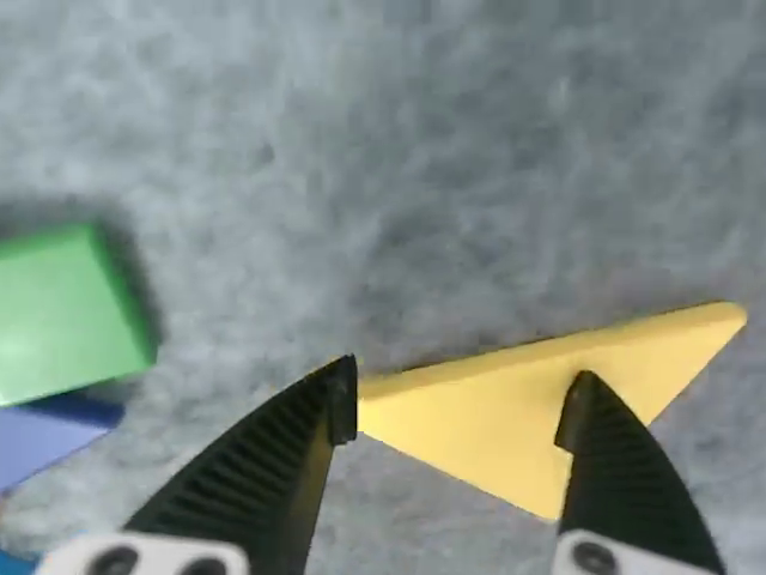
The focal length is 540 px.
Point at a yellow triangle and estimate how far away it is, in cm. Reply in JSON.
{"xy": [476, 418], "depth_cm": 12.6}
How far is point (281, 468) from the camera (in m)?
0.091
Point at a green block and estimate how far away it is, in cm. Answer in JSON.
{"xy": [76, 330], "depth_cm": 11.8}
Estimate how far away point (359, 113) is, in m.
0.103
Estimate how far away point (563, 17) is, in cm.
9.3
